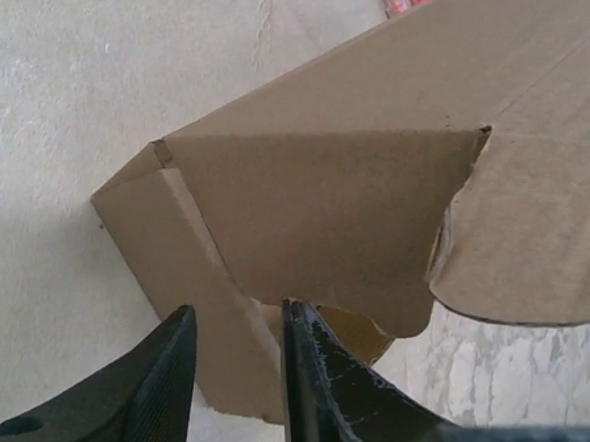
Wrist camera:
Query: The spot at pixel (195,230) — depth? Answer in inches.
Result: Approximately 6.2 inches
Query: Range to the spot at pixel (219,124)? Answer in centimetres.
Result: Approximately 14.4 centimetres
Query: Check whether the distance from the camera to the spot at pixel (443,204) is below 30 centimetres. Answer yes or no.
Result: Yes
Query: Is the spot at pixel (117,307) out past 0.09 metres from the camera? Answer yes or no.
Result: Yes
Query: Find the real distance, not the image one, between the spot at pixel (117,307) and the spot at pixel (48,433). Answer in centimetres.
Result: Approximately 12.7 centimetres
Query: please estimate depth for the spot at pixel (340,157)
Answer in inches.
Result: Approximately 4.7 inches
